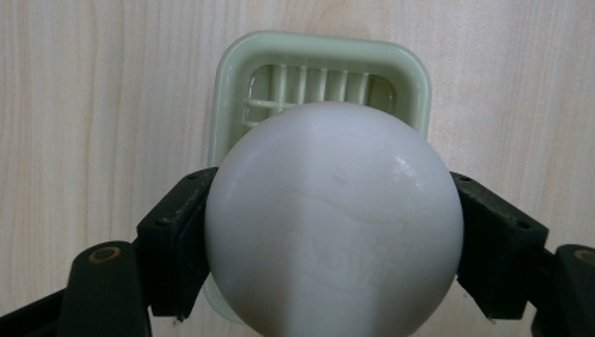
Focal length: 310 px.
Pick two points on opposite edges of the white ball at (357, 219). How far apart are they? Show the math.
Real span ~ 6.1 cm
Opposite edges: (206, 219), (462, 219)
Span in pixels = 462 - 206 = 256 px
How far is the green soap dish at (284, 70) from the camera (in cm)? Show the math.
Real span ~ 8.3 cm
Opposite edges: (215, 102), (425, 72)
Span in pixels = sqrt((425 - 215)**2 + (102 - 72)**2) = 212 px
Depth = focal length * real span / span in pixels = 310 * 8.3 / 212 = 12.1 cm
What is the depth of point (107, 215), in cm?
16.1
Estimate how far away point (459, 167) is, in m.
0.152
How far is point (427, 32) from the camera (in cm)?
14.7
